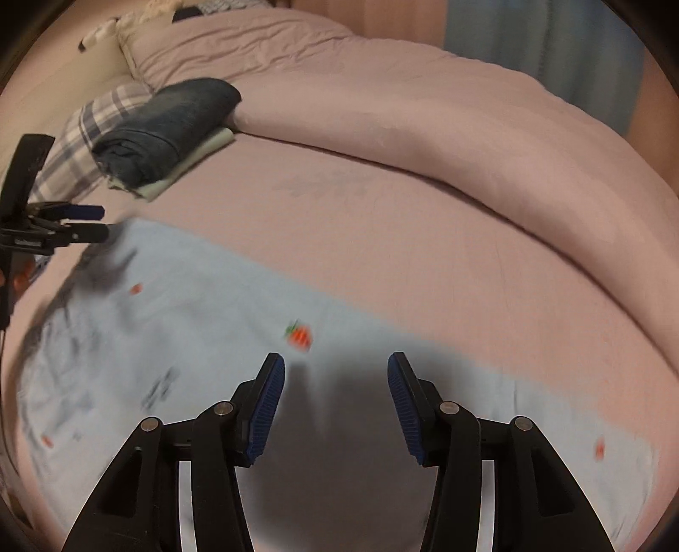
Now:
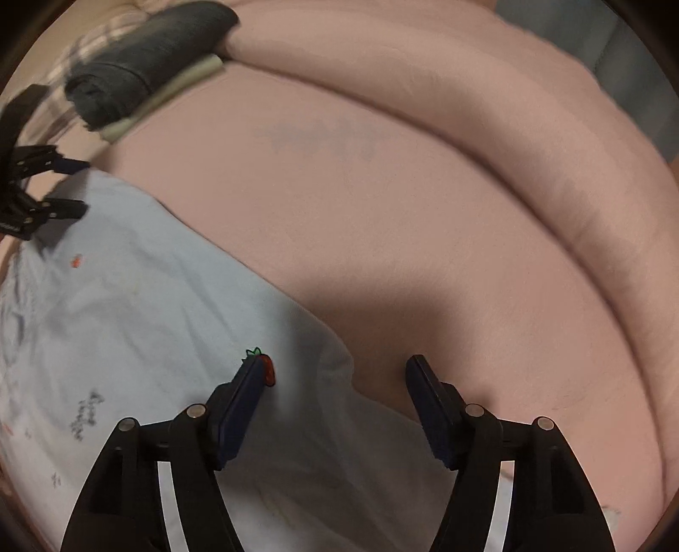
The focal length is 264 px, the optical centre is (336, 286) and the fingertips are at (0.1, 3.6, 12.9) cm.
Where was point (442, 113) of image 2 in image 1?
[405, 156]
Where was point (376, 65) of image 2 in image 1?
[353, 126]
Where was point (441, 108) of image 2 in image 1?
[404, 153]
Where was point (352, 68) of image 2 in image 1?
[337, 131]
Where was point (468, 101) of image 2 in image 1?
[420, 144]
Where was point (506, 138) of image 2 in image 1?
[452, 161]
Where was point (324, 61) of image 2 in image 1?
[314, 126]
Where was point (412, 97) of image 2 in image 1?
[383, 147]
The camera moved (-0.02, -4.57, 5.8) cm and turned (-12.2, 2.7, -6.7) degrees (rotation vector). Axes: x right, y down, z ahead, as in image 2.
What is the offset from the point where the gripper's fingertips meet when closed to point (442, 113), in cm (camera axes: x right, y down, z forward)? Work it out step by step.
In image 1: (405, 156)
Lens distortion: too large to triangulate
Estimated depth ≈ 16.1 cm
Right of the camera ≈ 8.3 cm
Down from the camera ≈ -13.6 cm
From the fingertips = (right, down, depth) − fingertips = (8.3, -13.6, 16.1) − (0.1, 3.6, 12.9) = (8.2, -17.2, 3.2) cm
Is that point where the fingertips would close? no
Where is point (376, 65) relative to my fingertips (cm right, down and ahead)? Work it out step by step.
In image 1: (353, 126)
Lens distortion: too large to triangulate
Estimated depth ≈ 16.2 cm
Right of the camera ≈ 3.4 cm
Down from the camera ≈ -18.8 cm
From the fingertips = (right, down, depth) − fingertips = (3.4, -18.8, 16.2) − (0.1, 3.6, 12.9) = (3.3, -22.4, 3.3) cm
Is that point where the fingertips would close? no
